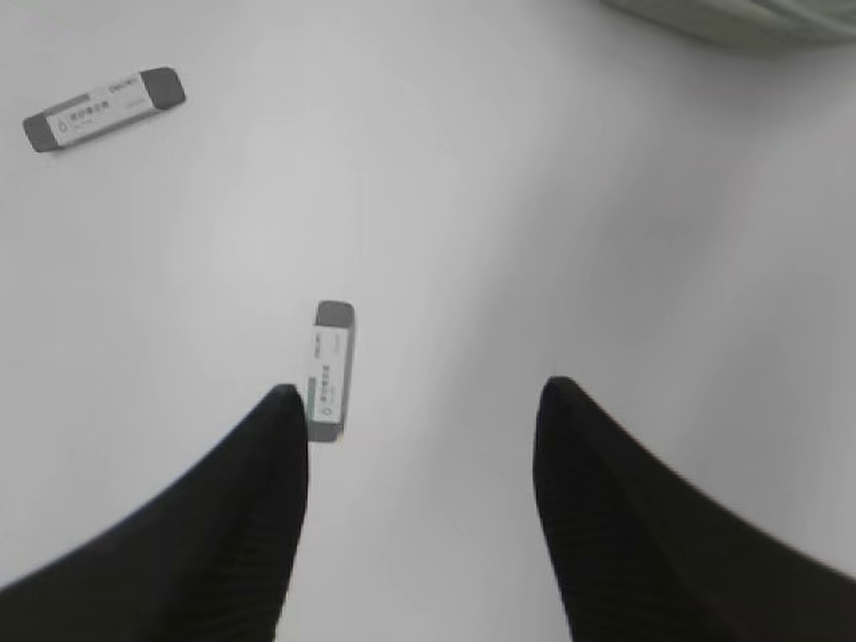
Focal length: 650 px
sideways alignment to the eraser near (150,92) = 4 inches left
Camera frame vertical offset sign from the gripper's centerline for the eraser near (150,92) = up
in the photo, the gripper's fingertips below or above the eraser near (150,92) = below
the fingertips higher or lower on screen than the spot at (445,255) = lower
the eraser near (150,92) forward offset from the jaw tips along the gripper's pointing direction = 7 inches
